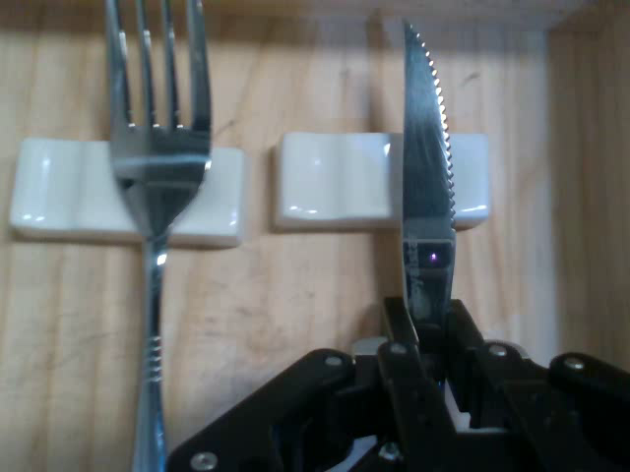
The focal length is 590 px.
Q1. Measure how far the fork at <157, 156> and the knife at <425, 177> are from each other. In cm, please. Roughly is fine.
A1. 8 centimeters.

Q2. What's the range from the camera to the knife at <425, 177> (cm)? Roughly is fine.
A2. 18 centimeters.

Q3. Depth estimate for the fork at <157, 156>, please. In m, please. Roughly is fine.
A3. 0.19 meters.

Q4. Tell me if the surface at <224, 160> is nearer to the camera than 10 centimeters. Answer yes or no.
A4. No.

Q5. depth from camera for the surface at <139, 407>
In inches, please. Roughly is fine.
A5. 8 inches.

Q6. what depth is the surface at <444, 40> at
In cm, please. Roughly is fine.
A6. 23 centimeters.

